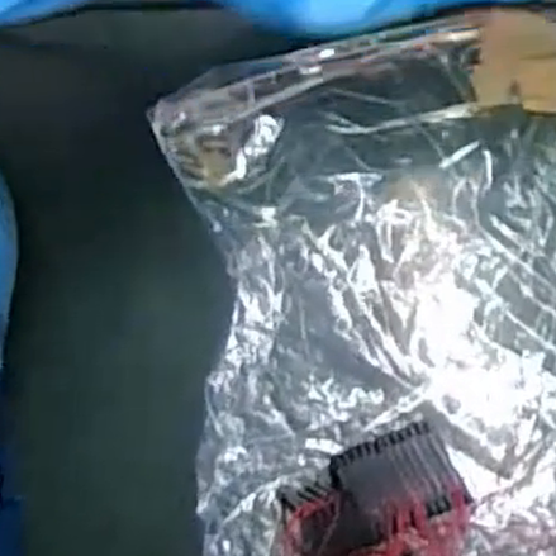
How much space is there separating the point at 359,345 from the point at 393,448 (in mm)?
51

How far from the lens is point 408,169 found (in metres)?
0.43

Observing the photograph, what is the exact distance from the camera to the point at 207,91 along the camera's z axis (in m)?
0.46

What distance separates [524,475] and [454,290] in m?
0.08

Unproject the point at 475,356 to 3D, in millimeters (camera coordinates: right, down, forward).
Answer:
(84, 33, 414)

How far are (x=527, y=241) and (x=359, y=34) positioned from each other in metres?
0.12

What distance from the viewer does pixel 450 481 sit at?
38.6 cm

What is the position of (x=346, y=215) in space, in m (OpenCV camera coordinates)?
(0.030, -0.027, 0.423)

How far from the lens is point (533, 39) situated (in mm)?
438

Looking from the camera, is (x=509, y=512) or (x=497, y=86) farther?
(x=497, y=86)

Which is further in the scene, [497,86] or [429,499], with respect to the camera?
[497,86]

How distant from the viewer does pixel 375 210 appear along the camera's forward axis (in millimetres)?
422

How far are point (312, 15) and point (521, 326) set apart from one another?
15.7 cm

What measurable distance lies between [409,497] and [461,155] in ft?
0.50

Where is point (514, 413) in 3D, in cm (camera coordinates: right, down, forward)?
(9.9, 5.7, 40.4)

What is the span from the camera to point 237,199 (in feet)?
1.45

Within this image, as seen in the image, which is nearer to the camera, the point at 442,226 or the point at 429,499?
the point at 429,499

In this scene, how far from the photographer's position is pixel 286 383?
425mm

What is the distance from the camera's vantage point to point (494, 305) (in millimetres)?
416

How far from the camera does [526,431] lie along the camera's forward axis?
40.1cm

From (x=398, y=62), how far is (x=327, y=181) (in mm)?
65
